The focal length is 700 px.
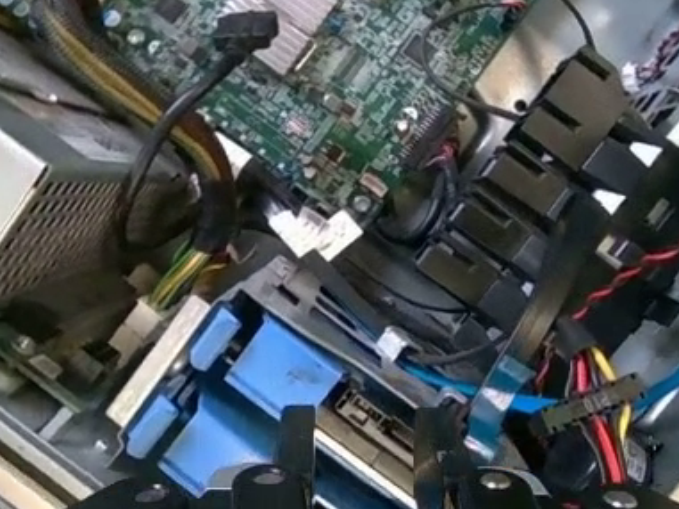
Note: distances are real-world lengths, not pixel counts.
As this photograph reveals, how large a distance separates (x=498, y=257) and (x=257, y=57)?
14.4 centimetres

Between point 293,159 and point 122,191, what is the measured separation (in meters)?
0.10

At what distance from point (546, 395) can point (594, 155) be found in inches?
3.40

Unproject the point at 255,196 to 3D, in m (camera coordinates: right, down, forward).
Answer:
(-0.034, -0.024, 0.284)

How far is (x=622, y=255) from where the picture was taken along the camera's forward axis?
23.7 centimetres

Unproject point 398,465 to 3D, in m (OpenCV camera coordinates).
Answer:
(0.017, 0.061, 0.204)

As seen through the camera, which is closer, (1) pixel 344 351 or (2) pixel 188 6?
(1) pixel 344 351

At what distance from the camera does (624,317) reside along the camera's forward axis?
0.807 ft

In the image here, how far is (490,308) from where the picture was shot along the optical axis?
0.837ft

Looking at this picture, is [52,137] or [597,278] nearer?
[52,137]

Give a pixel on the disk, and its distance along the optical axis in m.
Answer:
(360, 424), 0.204 m

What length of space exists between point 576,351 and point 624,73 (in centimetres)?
20.4

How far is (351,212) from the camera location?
1.092 feet

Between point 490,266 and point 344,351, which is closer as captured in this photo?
point 344,351

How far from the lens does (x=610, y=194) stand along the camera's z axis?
0.815 ft

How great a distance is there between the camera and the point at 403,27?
32.4cm

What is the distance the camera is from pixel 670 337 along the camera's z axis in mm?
242

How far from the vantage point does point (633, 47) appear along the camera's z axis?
0.33 meters
